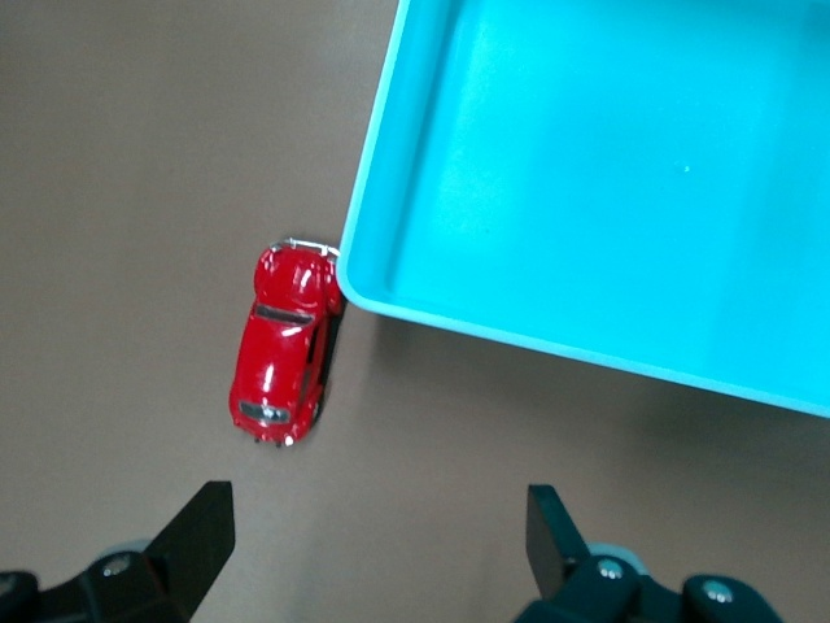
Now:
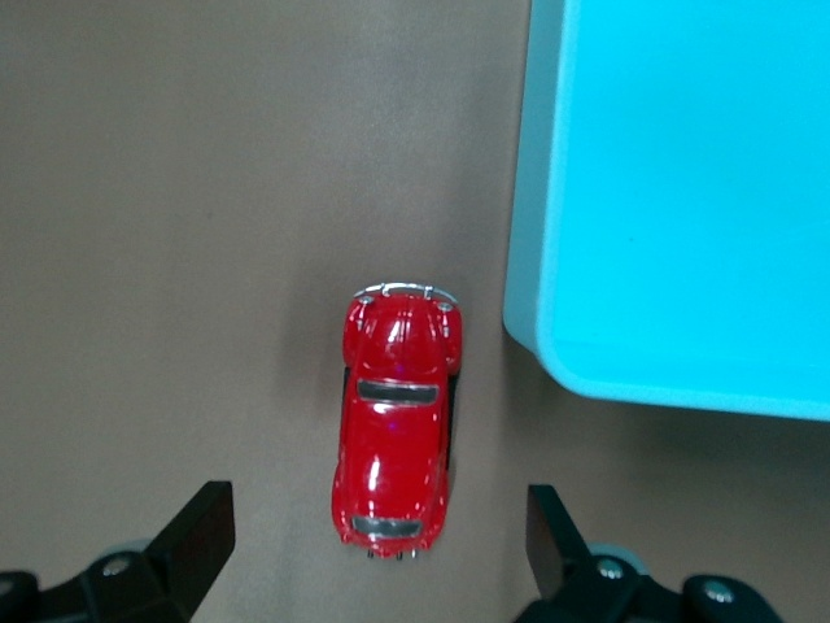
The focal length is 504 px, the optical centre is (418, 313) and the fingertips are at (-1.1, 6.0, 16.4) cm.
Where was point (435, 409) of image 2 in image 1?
[307, 332]
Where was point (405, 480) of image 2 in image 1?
[280, 381]
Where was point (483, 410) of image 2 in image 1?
[356, 346]
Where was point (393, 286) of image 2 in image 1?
[300, 243]
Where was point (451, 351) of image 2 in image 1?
[332, 294]
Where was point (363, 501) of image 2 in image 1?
[249, 393]
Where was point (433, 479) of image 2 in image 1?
[302, 384]
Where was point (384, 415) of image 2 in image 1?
[271, 331]
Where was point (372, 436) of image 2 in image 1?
[260, 346]
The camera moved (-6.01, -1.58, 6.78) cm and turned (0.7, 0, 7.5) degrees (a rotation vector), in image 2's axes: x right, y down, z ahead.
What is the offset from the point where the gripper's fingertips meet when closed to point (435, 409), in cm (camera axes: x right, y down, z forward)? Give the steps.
In image 1: (307, 332)
Lens distortion: small
Without the rotation = (307, 332) rotated by (-0.7, 0, -7.5) degrees = (311, 352)
Disparity in x = 311 - 435 = -124 px
Pixels from centre = 311 - 418 = -107 px
Depth = (focal length * move right - pixels from centre * move ahead) / disparity = (504 * (-6.01) - (-107) * 6.78) / (-124) = (-3029.04 - (-725.46)) / (-124) = -2303.58 / (-124) = 18.6 cm
Right of the camera = (x - centre x) * depth / focal length = (435 - 418) * 18.6 / 504 = 0.6 cm
Down from the camera = (y - centre y) * depth / focal length = (409 - 313) * 18.6 / 504 = 3.5 cm
Offset = (right, down, depth) - fingertips = (0.6, 3.5, 18.6) - (-1.1, 6.0, 16.4) = (1.7, -2.5, 2.2) cm
Is that point where the fingertips would close? no
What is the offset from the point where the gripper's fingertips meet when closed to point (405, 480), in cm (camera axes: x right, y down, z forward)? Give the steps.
In image 1: (280, 381)
Lens distortion: small
Without the rotation = (280, 381) rotated by (-0.7, 0, -7.5) degrees = (290, 405)
Disparity in x = 290 - 405 = -115 px
Pixels from centre = 290 - 418 = -128 px
Depth = (focal length * move right - pixels from centre * move ahead) / disparity = (504 * (-6.01) - (-128) * 6.78) / (-115) = (-3029.04 - (-867.84)) / (-115) = -2161.2 / (-115) = 18.8 cm
Right of the camera = (x - centre x) * depth / focal length = (405 - 418) * 18.8 / 504 = -0.5 cm
Down from the camera = (y - centre y) * depth / focal length = (480 - 313) * 18.8 / 504 = 6.2 cm
Offset = (right, down, depth) - fingertips = (-0.5, 6.2, 18.8) - (-1.1, 6.0, 16.4) = (0.6, 0.2, 2.4) cm
Is that point where the fingertips would close? no
